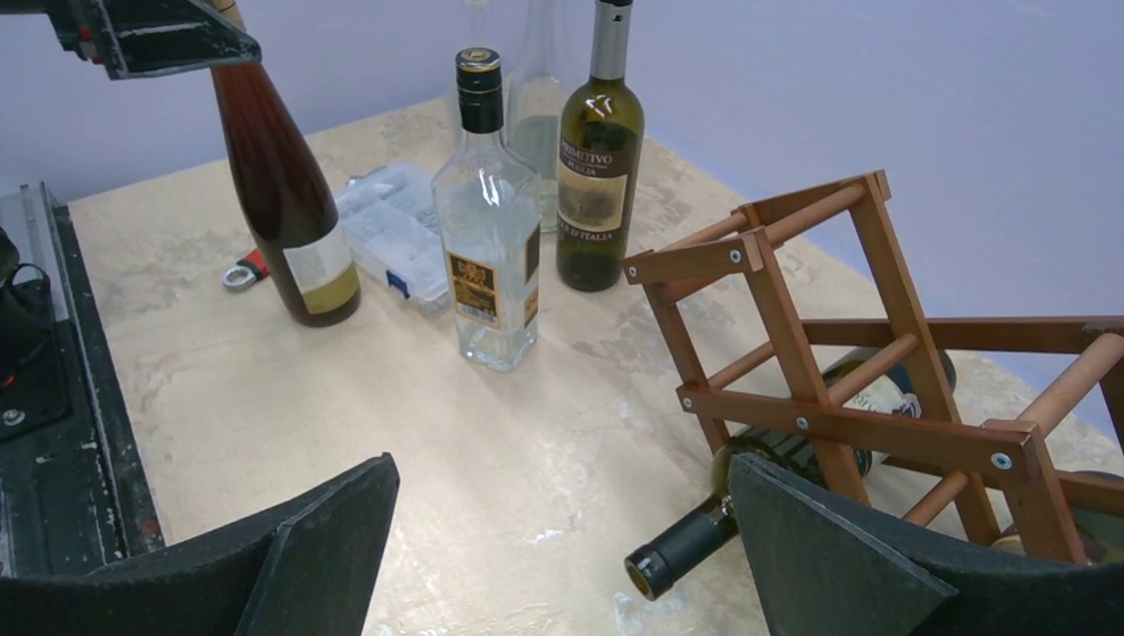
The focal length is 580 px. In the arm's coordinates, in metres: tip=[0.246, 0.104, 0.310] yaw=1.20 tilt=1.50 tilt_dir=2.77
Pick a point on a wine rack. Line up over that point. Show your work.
Wine rack: at (993, 456)
Spot straight below the gripper: below the image
Gap right in the image ≈ 0.186 m
Gap up in the image ≈ 0.050 m
Image right, in the arm's axes = (cos(yaw), sin(yaw)) = (cos(1.20), sin(1.20)) = (0.362, 0.932)
Image up, in the arm's axes = (-sin(yaw), cos(yaw)) = (-0.932, 0.362)
Move = gap right * image right + gap up * image up = 0.186 * (0.362, 0.932) + 0.050 * (-0.932, 0.362) = (0.021, 0.191) m
Target = tip + move = (0.246, 0.104) + (0.021, 0.191) = (0.267, 0.295) m
Distance to move = sqrt(0.021^2 + 0.191^2) = 0.192 m
Lined up already (within 0.02 m)? 0.192 >= 0.02, so no
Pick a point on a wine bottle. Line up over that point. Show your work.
Wine bottle: at (286, 199)
Spot straight below the gripper: below the image
Gap right in the image ≈ -0.219 m
Gap up in the image ≈ 0.324 m
Image right, in the arm's axes = (cos(yaw), sin(yaw)) = (cos(1.20), sin(1.20)) = (0.362, 0.932)
Image up, in the arm's axes = (-sin(yaw), cos(yaw)) = (-0.932, 0.362)
Move = gap right * image right + gap up * image up = -0.219 * (0.362, 0.932) + 0.324 * (-0.932, 0.362) = (-0.381, -0.087) m
Target = tip + move = (0.246, 0.104) + (-0.381, -0.087) = (-0.135, 0.017) m
Distance to move = sqrt((-0.381)^2 + (-0.087)^2) = 0.391 m
Lined up already (within 0.02 m)? 0.391 >= 0.02, so no
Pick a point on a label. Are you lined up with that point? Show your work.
Label: at (321, 265)
Spot straight below the gripper: below the image
Gap right in the image ≈ -0.210 m
Gap up in the image ≈ 0.326 m
Image right, in the arm's axes = (cos(yaw), sin(yaw)) = (cos(1.20), sin(1.20)) = (0.362, 0.932)
Image up, in the arm's axes = (-sin(yaw), cos(yaw)) = (-0.932, 0.362)
Move = gap right * image right + gap up * image up = -0.210 * (0.362, 0.932) + 0.326 * (-0.932, 0.362) = (-0.380, -0.078) m
Target = tip + move = (0.246, 0.104) + (-0.380, -0.078) = (-0.134, 0.026) m
Distance to move = sqrt((-0.380)^2 + (-0.078)^2) = 0.388 m
Lined up (within 0.02 m)? 0.388 >= 0.02, so no
